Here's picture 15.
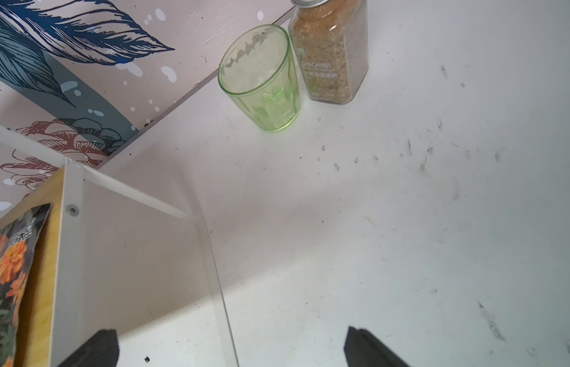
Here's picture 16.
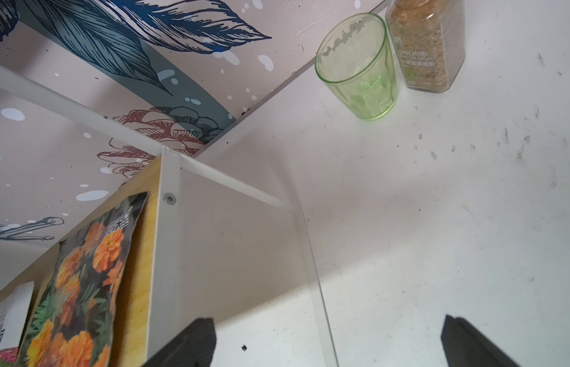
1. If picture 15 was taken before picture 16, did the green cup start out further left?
yes
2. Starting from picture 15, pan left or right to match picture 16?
left
